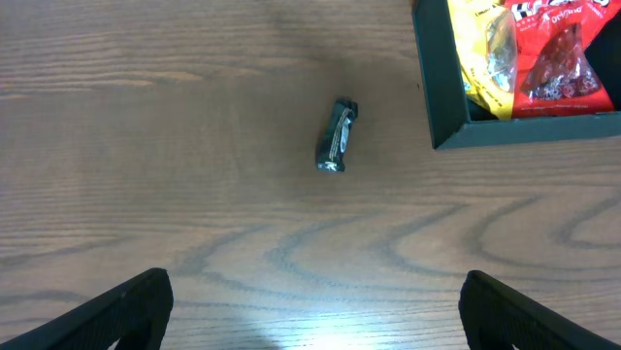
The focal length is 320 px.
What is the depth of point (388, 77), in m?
0.374
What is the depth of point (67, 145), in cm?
36.4
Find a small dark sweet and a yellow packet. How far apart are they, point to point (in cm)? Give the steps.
Small dark sweet: pixel (331, 150), depth ≈ 33.4 cm
Yellow packet: pixel (483, 22), depth ≈ 31.3 cm
Gap across the image ≈ 19.8 cm
Depth gap = 33.4 - 31.3 = 2.1 cm
Straight-line distance = sqrt(gap across the image^2 + depth gap^2) = sqrt(19.8^2 + 2.1^2) = 19.9 cm
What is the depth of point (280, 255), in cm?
33.4
